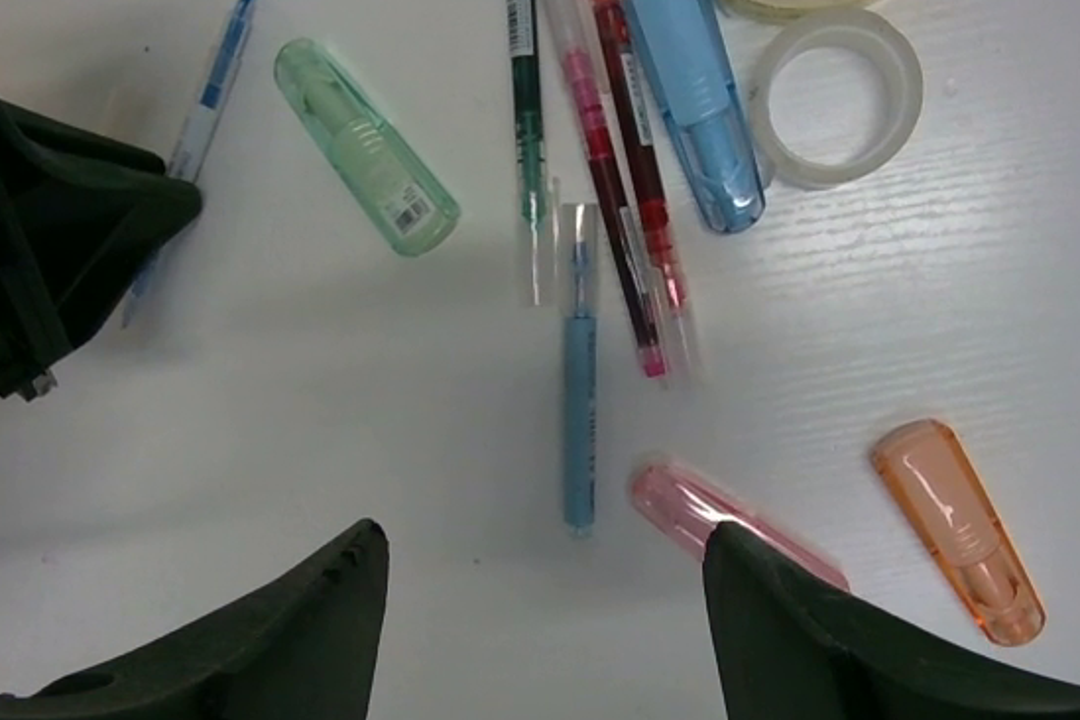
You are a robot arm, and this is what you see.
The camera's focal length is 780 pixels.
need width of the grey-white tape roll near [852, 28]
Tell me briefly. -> Something like 52 millimetres.
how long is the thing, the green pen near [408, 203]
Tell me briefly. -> 87 millimetres.
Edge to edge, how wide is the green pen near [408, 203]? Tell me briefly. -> 24 millimetres or so.
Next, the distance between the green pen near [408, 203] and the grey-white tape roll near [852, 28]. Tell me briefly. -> I get 151 millimetres.
